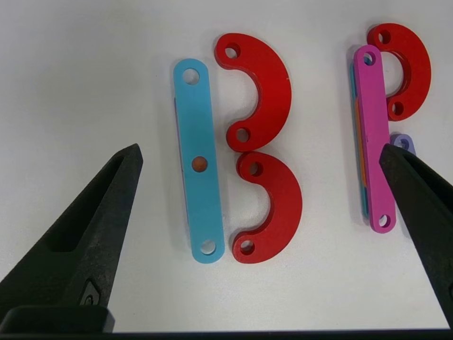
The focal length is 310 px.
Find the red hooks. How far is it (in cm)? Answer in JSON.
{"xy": [267, 93], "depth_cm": 19.2}
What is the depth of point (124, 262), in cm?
18.2
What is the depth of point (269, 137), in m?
0.195
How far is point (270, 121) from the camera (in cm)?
19.4
